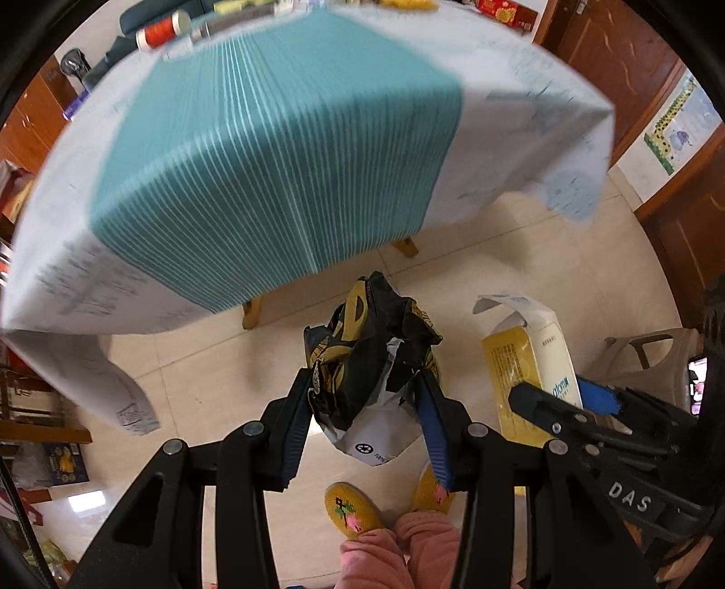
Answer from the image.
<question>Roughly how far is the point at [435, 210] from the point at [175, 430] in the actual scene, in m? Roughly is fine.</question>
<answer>0.87 m</answer>
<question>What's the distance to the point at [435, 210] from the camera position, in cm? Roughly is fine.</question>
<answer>24 cm</answer>
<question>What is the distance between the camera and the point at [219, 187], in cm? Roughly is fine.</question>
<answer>12 cm</answer>
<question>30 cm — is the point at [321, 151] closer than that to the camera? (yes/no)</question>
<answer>yes</answer>
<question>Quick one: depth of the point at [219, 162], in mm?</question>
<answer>111 mm</answer>
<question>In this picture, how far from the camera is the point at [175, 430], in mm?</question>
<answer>640 mm</answer>
